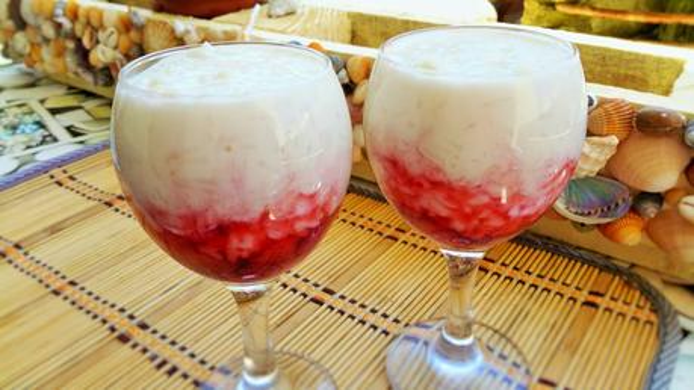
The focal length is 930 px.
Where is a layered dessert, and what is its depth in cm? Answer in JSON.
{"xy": [233, 156], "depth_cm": 32.2}
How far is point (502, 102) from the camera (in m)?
0.34
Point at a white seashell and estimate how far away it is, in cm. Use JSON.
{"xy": [596, 154], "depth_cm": 44.1}
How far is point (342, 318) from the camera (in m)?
0.44
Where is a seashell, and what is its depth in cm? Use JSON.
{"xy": [649, 162], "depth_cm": 43.1}
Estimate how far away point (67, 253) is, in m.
0.48
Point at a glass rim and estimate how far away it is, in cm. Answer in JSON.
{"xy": [195, 46], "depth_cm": 37.0}
